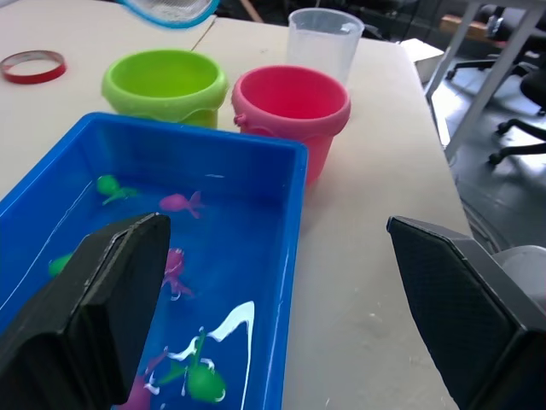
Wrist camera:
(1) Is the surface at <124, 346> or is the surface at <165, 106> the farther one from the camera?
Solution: The surface at <165, 106>
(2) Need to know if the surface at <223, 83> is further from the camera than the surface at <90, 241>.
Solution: Yep
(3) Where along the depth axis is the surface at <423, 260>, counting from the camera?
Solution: 8.0 centimeters
